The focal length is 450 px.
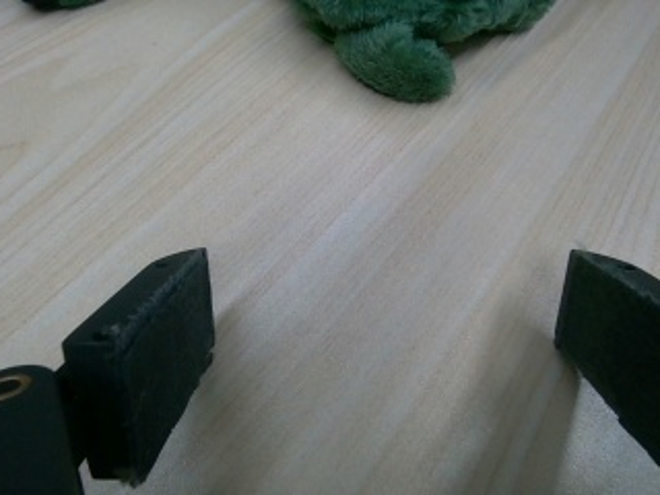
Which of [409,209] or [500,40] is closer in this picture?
[409,209]

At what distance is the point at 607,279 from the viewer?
0.07 meters

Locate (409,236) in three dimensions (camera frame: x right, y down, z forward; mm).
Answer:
(21, -3, 116)

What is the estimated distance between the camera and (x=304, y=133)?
0.440 ft

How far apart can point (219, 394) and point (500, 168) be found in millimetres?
95

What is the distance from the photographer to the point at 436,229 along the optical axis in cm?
11.7

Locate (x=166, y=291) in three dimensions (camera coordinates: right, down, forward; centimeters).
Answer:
(-2.6, 0.7, 7.3)

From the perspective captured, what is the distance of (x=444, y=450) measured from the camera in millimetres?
92

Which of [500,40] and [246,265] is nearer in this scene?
[246,265]

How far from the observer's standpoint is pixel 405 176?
0.412 ft

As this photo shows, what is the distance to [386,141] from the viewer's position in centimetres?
13.2

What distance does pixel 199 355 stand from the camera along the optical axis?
0.08 metres

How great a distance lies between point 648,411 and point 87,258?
0.12 metres

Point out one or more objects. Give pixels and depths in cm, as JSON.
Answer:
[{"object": "cloth", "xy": [394, 62], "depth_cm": 13.1}]

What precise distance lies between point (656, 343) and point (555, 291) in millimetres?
44

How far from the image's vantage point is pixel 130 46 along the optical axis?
155 millimetres

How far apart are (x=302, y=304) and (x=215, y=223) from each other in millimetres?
33

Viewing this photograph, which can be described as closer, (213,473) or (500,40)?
(213,473)
